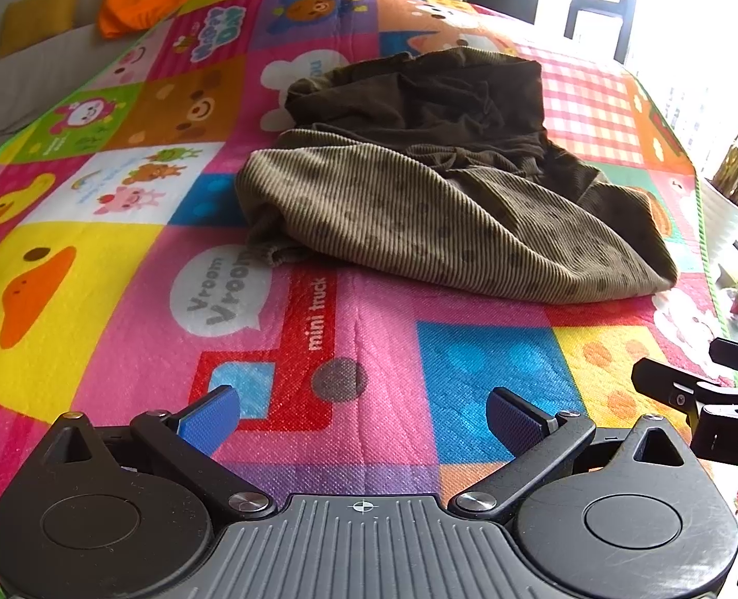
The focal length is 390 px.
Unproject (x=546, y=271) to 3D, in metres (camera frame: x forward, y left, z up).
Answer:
(0.250, -0.123, 0.019)

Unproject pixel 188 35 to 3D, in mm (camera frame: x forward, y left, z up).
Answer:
(529, 325, 483)

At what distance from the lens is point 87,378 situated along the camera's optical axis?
0.174 m

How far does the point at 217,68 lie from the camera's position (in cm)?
49.9

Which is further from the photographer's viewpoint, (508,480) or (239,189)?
(239,189)

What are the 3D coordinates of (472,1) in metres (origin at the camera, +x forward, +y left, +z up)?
(0.778, -0.280, 0.791)

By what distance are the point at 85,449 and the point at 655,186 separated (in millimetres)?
622

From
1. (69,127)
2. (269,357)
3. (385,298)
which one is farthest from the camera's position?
(69,127)

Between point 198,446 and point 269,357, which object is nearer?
point 198,446

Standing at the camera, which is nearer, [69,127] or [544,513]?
[544,513]

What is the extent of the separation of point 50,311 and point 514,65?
21.98 inches

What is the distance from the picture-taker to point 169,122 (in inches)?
18.69

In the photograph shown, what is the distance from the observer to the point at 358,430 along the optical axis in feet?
0.560

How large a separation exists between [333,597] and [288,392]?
0.146 m

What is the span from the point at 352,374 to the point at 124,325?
0.146 metres

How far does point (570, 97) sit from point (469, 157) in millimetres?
244

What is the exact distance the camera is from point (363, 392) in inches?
7.30

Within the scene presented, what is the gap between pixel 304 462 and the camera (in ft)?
0.513

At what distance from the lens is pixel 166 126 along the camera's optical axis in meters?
0.470

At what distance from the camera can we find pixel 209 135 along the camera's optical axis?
455 millimetres

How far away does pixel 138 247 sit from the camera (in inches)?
10.74

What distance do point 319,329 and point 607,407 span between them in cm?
18.1

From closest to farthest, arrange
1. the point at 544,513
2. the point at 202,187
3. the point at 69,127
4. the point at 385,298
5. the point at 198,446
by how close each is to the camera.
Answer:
1. the point at 544,513
2. the point at 198,446
3. the point at 385,298
4. the point at 202,187
5. the point at 69,127
